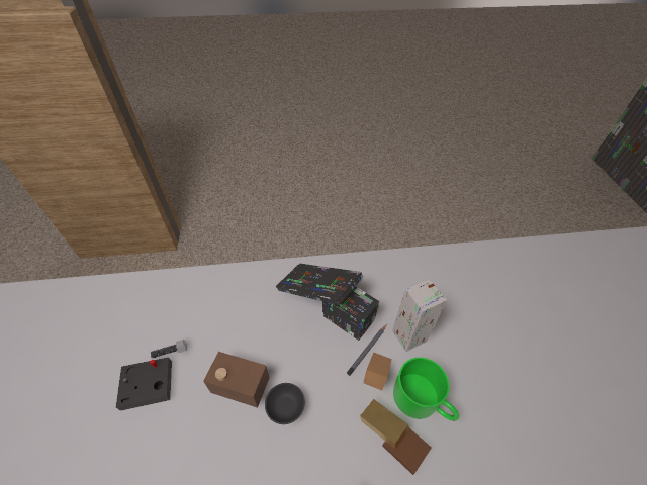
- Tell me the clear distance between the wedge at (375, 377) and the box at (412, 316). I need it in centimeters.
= 3.6
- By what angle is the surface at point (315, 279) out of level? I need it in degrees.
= 32
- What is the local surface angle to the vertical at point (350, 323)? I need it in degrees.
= 0
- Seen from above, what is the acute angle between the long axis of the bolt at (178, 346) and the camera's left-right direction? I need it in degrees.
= 19
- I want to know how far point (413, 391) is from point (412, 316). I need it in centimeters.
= 16.0
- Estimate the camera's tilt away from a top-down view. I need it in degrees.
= 41
